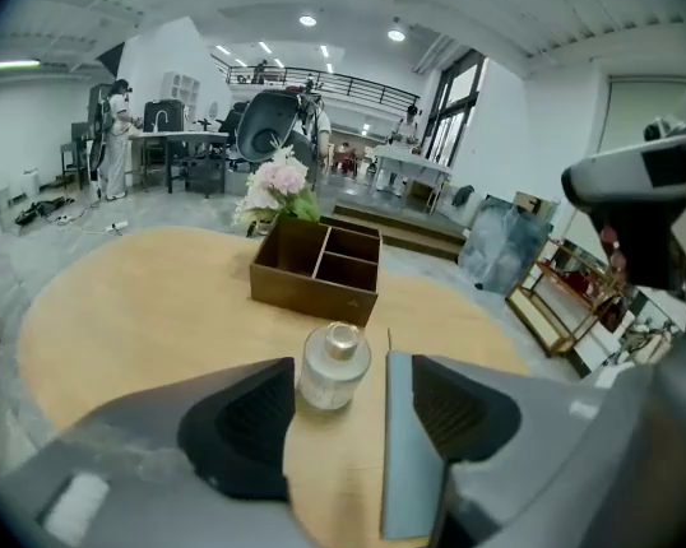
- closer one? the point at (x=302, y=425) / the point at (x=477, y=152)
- The point at (x=302, y=425)
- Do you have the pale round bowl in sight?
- Nope
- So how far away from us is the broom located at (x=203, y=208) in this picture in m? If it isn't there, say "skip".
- skip
